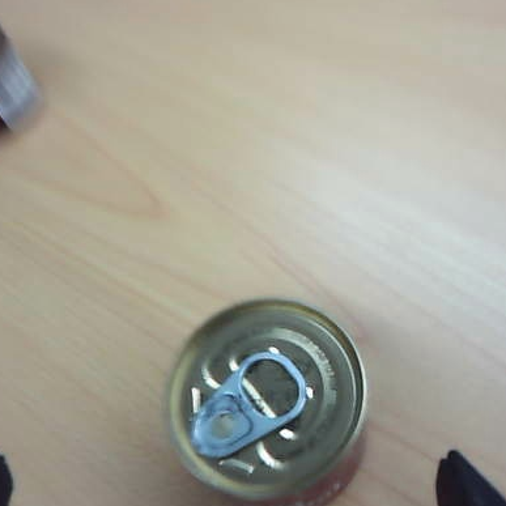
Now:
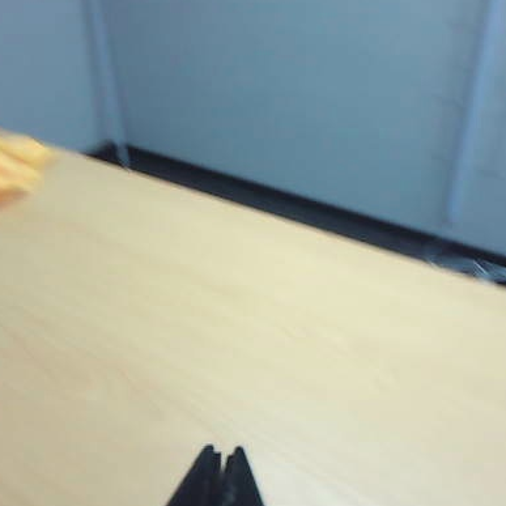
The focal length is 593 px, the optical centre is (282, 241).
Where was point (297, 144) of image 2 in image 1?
out of view
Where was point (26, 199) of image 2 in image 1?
out of view
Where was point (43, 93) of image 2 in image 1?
out of view
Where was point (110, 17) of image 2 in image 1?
out of view
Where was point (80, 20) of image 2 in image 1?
out of view
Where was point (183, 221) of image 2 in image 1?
out of view
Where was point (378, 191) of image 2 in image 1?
out of view
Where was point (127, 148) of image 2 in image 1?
out of view
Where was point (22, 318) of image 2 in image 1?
out of view
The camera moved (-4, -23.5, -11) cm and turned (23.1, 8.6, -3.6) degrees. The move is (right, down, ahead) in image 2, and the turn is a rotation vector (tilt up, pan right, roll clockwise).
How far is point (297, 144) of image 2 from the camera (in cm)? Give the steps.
Match in image 1: out of view, so can't triangulate
Depth by eye ~ 257.7 cm
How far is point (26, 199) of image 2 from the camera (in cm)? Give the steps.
Match in image 1: out of view, so can't triangulate
Depth by eye ~ 97.6 cm
